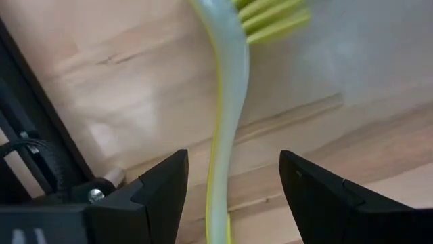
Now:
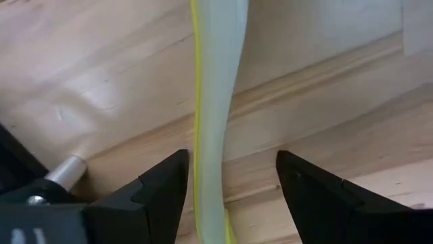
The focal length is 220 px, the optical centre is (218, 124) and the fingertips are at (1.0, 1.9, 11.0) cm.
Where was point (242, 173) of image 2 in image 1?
[240, 187]
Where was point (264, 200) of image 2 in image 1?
[255, 211]
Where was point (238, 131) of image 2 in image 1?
[239, 153]
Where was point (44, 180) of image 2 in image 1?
[102, 179]
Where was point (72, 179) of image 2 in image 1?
[115, 184]
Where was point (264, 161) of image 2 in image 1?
[256, 178]
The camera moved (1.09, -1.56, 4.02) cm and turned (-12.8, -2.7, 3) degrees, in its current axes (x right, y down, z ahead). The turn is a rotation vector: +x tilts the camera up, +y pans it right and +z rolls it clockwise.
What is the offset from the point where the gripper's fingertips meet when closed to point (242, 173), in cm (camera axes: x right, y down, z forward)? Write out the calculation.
Match in image 1: (240, 187)
Lens distortion: small
Corrected for the turn = (240, 187) rotated by (12.8, 2.7, -3) degrees = (251, 135)
Disparity in y = 135 - 173 = -38 px
Pixels from centre = 135 - 124 = 11 px
Depth = (focal length * move down - pixels from centre * move ahead) / disparity = (220 * (-1.56) - 11 * 4.02) / (-38) = (-343.2 - 44.22) / (-38) = -387.42 / (-38) = 10.2 cm
Right of the camera = (x - centre x) * depth / focal length = (242 - 218) * 10.2 / 220 = 1.1 cm
Down from the camera = (y - centre y) * depth / focal length = (173 - 124) * 10.2 / 220 = 2.3 cm
Offset = (right, down, depth) - fingertips = (1.1, 2.3, 10.2) - (1.0, 1.9, 11.0) = (0.1, 0.4, -0.8) cm
Would closing now pinch that exact spot? yes
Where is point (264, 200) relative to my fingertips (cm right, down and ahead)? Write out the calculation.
Match in image 1: (255, 211)
Lens distortion: small
Corrected for the turn = (255, 211) rotated by (12.8, 2.7, -3) degrees = (266, 156)
Disparity in y = 156 - 200 = -44 px
Pixels from centre = 156 - 124 = 32 px
Depth = (focal length * move down - pixels from centre * move ahead) / disparity = (220 * (-1.56) - 32 * 4.02) / (-44) = (-343.2 - 128.64) / (-44) = -471.84 / (-44) = 10.7 cm
Right of the camera = (x - centre x) * depth / focal length = (264 - 218) * 10.7 / 220 = 2.2 cm
Down from the camera = (y - centre y) * depth / focal length = (200 - 124) * 10.7 / 220 = 3.7 cm
Offset = (right, down, depth) - fingertips = (2.2, 3.7, 10.7) - (1.0, 1.9, 11.0) = (1.2, 1.8, -0.3) cm
Would closing now pinch that exact spot? maybe
